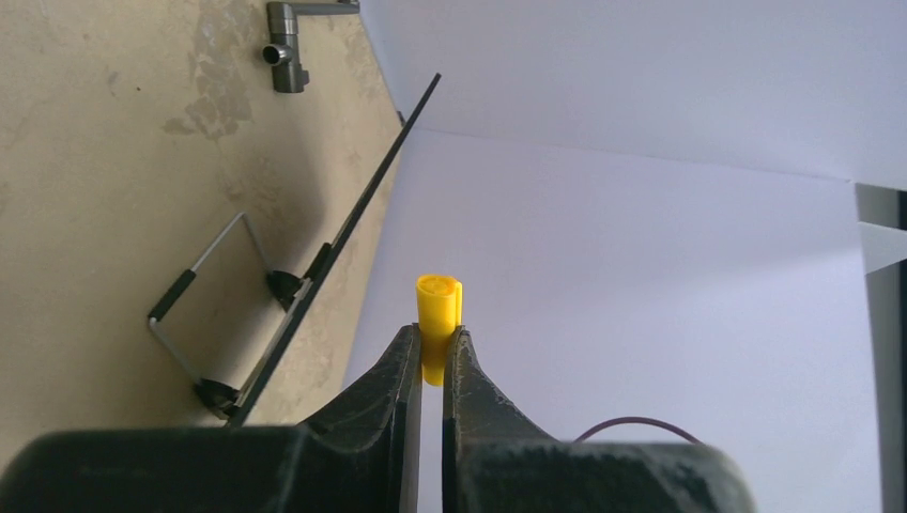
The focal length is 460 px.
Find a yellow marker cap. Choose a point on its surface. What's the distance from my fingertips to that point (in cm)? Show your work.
Where the fingertips would meet: at (435, 336), depth ≈ 14.8 cm
Yellow marker cap: at (439, 289), depth ≈ 13.1 cm
Forward = object depth − fingertip depth = 13.1 − 14.8 = -1.7 cm
Right of the fingertips ≈ 0.2 cm
Down from the fingertips ≈ -1.6 cm
Distance = √(forward² + right² + down²) = √((-1.7)² + 0.2² + (-1.6)²) = 2.3 cm
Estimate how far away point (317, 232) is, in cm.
66.5
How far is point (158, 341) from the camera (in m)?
0.399
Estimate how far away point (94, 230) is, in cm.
32.2
